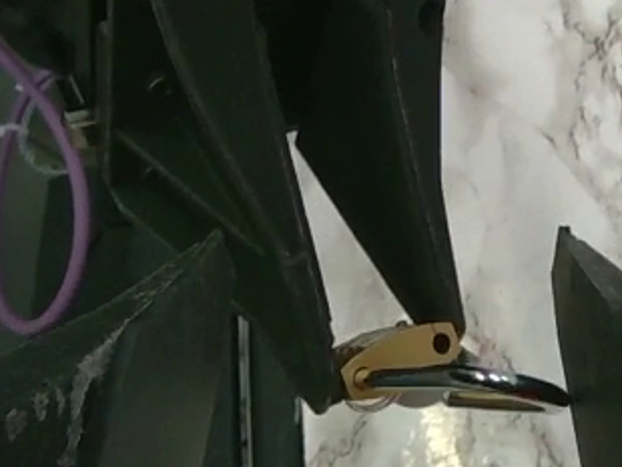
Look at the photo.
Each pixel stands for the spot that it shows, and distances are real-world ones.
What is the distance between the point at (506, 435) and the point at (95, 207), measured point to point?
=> ~27.4 cm
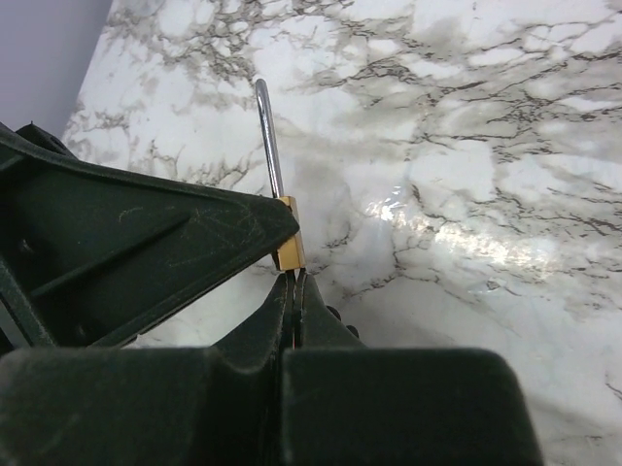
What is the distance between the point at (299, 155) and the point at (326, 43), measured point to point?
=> ~7.9 cm
